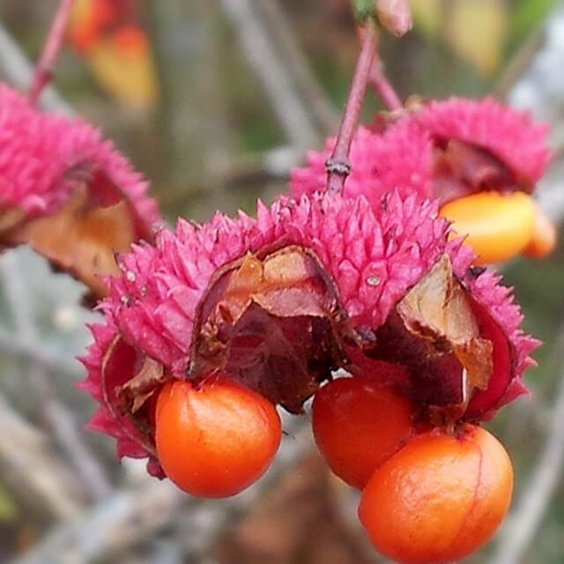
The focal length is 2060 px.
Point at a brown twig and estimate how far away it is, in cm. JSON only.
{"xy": [352, 114], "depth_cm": 8.6}
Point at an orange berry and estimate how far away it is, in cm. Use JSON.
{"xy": [438, 497], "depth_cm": 8.2}
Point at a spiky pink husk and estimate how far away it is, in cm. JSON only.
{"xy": [340, 252], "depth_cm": 8.4}
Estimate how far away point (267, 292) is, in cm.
8.2
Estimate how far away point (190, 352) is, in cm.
8.3
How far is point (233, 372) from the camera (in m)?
0.085
